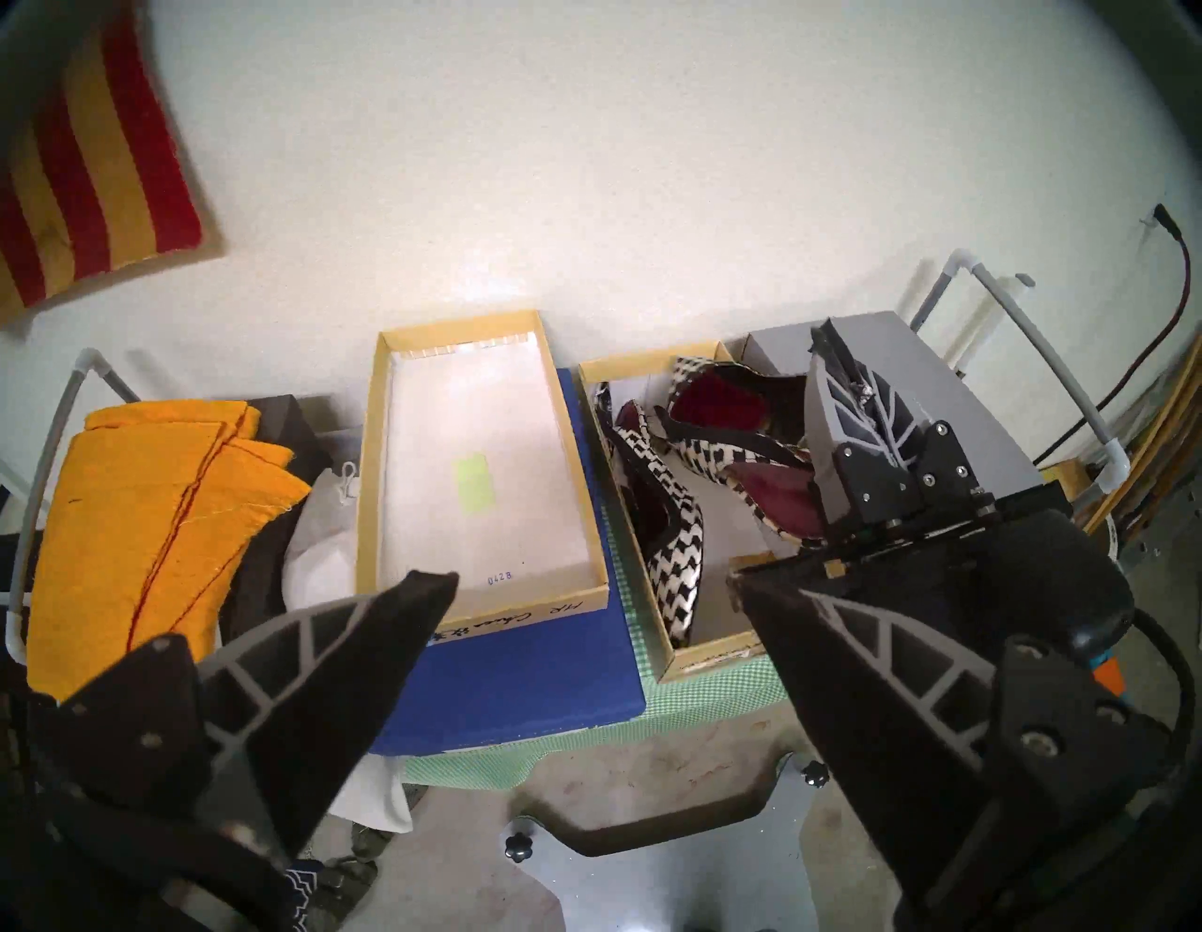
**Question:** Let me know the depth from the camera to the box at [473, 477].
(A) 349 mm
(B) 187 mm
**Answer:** A

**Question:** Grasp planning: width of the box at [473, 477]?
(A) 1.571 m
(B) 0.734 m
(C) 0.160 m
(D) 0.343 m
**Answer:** C

